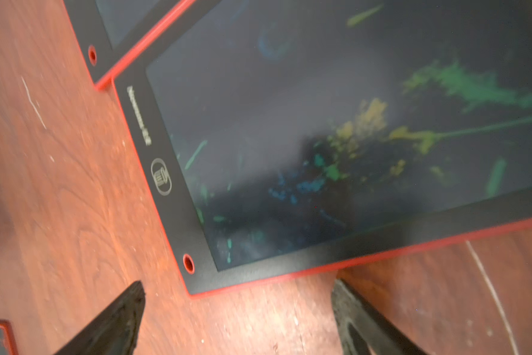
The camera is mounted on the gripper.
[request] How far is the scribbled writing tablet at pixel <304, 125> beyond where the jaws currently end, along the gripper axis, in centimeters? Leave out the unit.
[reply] 3.0
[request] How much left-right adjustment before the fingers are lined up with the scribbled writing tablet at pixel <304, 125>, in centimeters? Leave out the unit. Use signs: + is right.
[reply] 2.8
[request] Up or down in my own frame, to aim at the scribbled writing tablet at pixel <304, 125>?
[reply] up
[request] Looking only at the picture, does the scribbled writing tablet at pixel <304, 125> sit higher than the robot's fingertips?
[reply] yes
